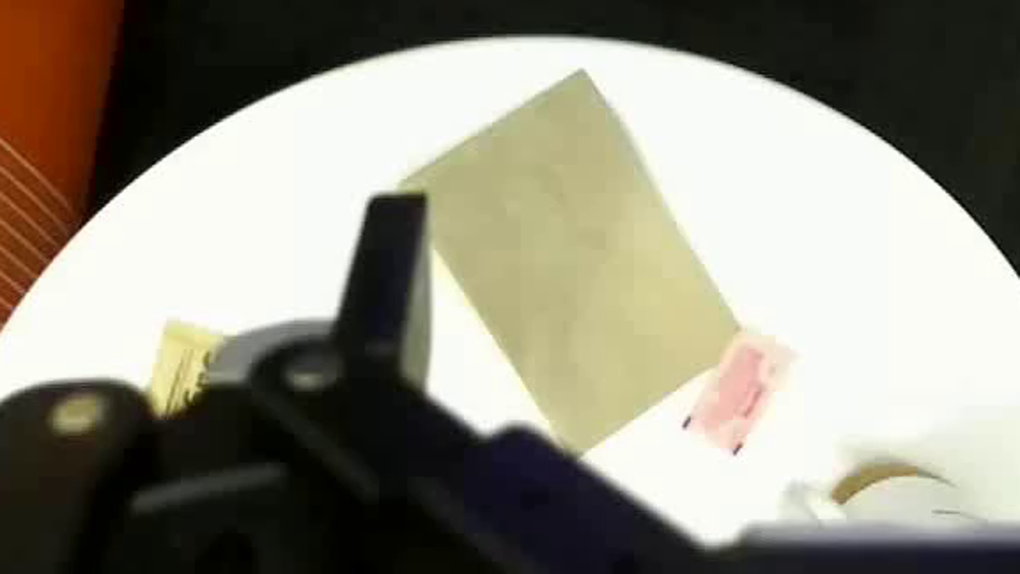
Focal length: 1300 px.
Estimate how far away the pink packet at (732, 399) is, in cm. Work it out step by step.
True size ≈ 5.9 cm
Edges: (708, 438), (771, 340)
Size in the image = √((771 - 708)² + (438 - 340)²) = 117 px
Depth = focal length × true size / size in the image = 1300 × 5.9 / 117 = 65.6 cm
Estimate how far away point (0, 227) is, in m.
0.873
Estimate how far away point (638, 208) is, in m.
0.636
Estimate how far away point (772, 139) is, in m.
0.639
